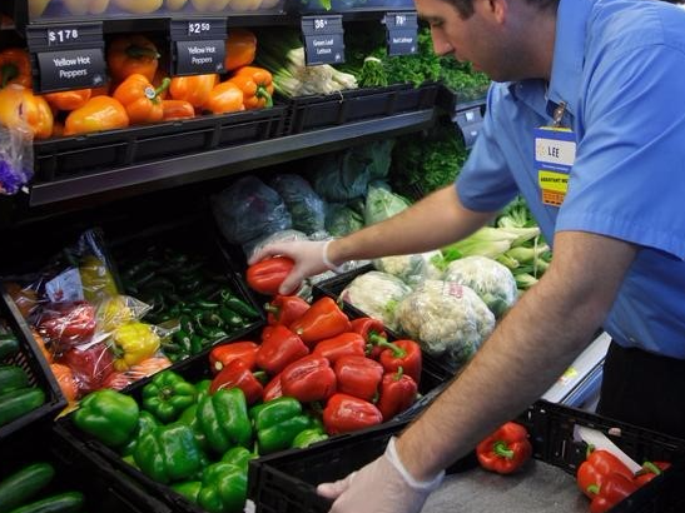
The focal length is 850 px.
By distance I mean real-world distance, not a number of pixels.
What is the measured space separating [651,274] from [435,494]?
2.27ft

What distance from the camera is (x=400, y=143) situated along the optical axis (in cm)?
387

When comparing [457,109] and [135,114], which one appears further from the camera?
[457,109]

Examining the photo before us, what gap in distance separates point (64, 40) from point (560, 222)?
1215 millimetres

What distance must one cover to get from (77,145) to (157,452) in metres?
0.75

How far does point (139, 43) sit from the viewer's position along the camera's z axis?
245 centimetres

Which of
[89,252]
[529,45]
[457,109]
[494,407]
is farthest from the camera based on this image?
[457,109]

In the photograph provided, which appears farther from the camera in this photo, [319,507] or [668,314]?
[668,314]

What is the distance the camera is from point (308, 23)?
8.54 ft

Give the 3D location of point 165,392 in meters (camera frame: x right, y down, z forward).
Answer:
(-0.48, 0.37, 2.34)

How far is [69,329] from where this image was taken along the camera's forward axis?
2462 millimetres

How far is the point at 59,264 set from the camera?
2.59 meters

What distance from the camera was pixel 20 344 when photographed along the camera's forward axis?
2.20 meters

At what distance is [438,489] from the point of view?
1.93 m

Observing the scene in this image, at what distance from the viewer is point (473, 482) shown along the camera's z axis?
1.94 metres

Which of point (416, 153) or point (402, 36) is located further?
point (416, 153)

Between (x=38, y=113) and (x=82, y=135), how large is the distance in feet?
0.47

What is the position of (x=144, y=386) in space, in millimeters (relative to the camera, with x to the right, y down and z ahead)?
(-541, 354, 2374)

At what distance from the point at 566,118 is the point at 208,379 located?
1384 mm

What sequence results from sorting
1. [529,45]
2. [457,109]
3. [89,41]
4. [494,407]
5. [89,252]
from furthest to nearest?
[457,109]
[89,252]
[89,41]
[529,45]
[494,407]

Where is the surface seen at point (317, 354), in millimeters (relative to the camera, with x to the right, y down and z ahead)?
(-70, 280, 2441)

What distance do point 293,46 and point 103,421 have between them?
1.47 metres

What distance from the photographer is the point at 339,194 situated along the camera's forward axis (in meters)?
3.57
